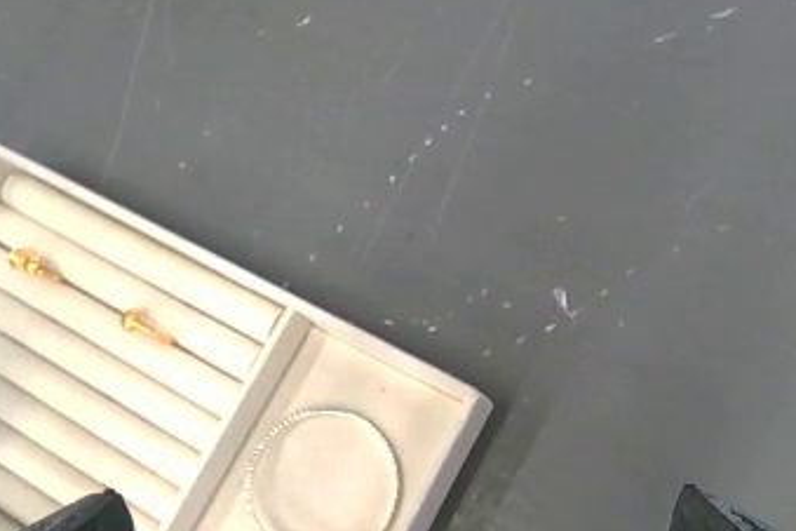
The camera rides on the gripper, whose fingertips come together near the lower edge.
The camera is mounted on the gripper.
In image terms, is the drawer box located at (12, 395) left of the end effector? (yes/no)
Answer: yes
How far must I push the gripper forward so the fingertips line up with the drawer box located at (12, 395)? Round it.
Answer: About 16 cm.
